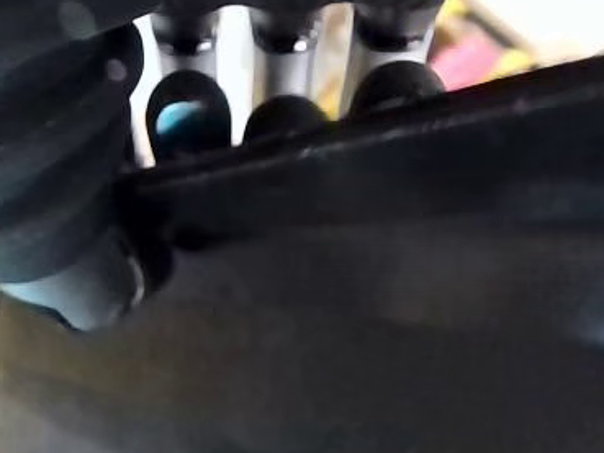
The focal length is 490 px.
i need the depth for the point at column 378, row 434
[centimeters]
Approximately 8.1 cm.
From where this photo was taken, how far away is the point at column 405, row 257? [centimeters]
Approximately 7.9 cm.
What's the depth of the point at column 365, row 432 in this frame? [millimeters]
Approximately 82 mm.
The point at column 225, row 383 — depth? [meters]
Approximately 0.096 m.
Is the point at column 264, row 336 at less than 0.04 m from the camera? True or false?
False.
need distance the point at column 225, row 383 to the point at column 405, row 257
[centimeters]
Approximately 4.3 cm.
